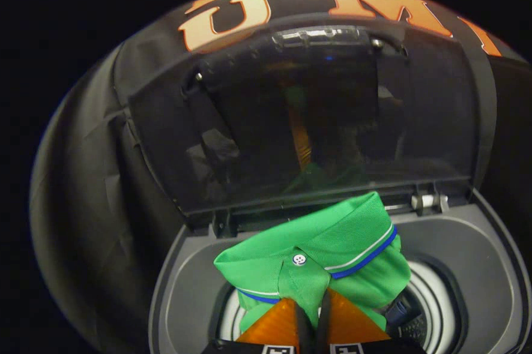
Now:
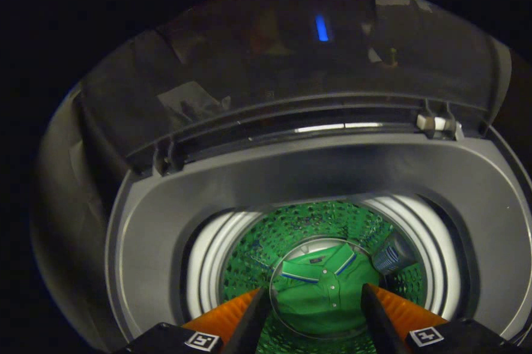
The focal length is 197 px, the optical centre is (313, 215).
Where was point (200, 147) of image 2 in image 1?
[250, 221]
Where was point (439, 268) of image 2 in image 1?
[437, 314]
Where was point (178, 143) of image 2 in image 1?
[233, 215]
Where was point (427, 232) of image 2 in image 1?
[426, 287]
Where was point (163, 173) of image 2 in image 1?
[218, 236]
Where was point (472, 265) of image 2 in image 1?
[464, 308]
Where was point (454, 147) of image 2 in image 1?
[440, 219]
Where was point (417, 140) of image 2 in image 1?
[410, 219]
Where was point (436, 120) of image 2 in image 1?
[424, 199]
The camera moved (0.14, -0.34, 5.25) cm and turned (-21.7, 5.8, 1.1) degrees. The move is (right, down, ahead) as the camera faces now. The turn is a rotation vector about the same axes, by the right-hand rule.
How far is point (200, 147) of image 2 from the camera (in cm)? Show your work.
Match in image 1: (250, 221)
Lens distortion: too large to triangulate
Depth by eye ≈ 12.4 cm
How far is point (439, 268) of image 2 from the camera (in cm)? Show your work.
Match in image 1: (437, 314)
Lens distortion: too large to triangulate
Depth by eye ≈ 14.7 cm
